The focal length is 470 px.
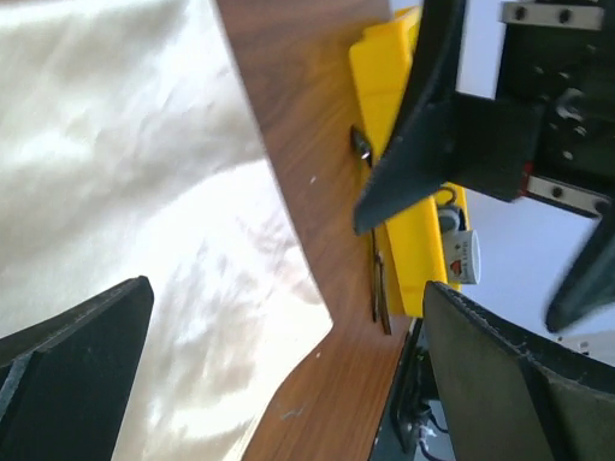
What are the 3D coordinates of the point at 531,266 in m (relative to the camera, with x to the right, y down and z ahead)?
(0.383, 0.061, 0.798)

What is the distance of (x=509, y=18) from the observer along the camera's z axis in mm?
212

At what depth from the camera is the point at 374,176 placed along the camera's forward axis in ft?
0.695

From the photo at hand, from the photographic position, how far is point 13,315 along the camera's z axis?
0.159 m

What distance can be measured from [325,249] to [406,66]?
0.670ft

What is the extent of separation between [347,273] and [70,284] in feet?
0.952

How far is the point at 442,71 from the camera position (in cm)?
22.0

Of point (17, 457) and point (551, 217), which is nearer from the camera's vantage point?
point (17, 457)

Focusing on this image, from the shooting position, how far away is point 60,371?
3.72 inches

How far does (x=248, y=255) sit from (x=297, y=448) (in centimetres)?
15.1

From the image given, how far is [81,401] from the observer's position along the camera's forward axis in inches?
4.09

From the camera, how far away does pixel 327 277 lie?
39.8 centimetres

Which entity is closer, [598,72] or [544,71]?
[598,72]

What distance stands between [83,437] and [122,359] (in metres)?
0.024

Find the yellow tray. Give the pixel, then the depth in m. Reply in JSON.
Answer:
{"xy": [382, 64], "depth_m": 0.464}

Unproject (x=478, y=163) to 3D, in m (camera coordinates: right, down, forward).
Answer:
(0.090, -0.035, 0.244)

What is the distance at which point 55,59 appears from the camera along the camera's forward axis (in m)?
0.175

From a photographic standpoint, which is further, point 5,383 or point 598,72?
point 598,72
